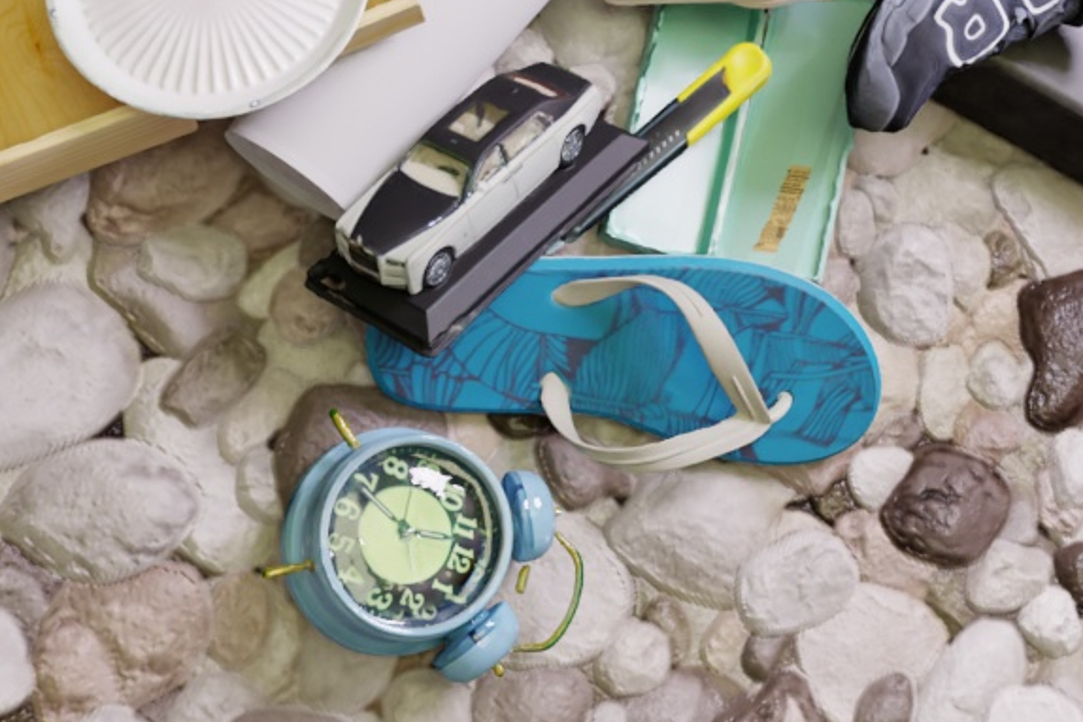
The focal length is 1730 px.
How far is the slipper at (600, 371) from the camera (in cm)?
93.5
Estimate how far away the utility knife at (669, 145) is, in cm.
98.5
